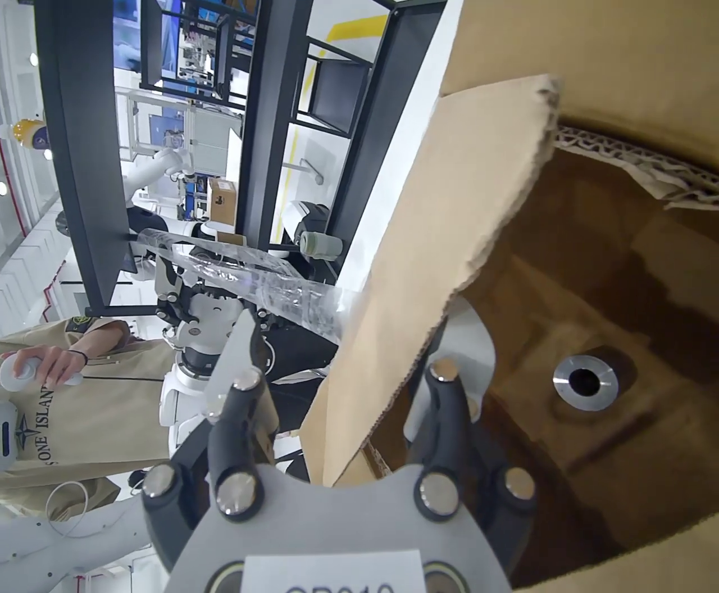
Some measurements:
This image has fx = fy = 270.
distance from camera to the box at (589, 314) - 210 millimetres
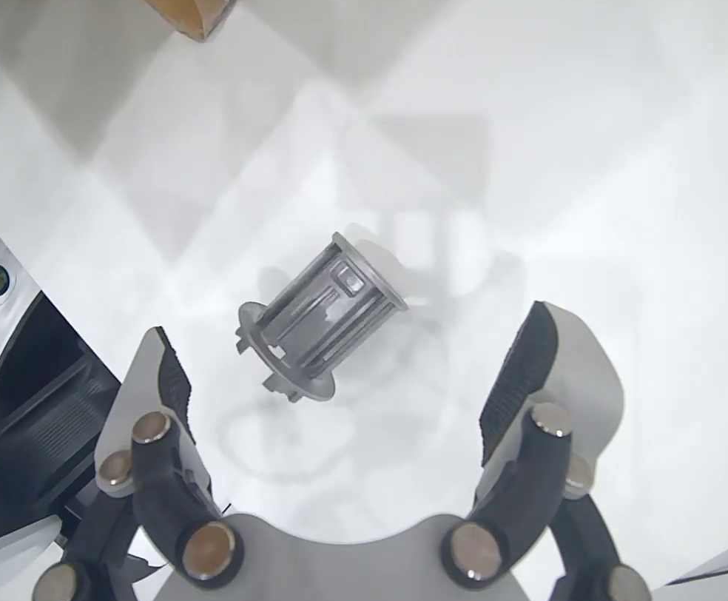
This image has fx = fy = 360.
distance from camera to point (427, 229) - 175 millimetres
